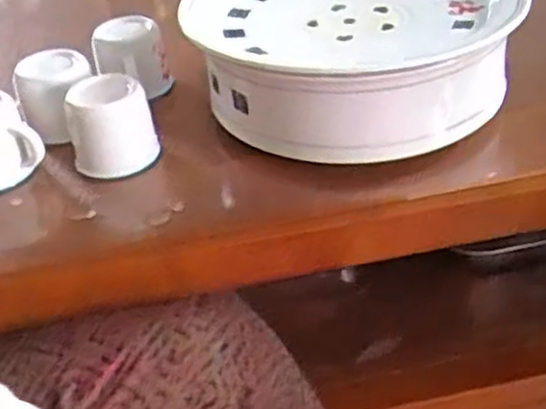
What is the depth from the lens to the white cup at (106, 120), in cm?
48.1
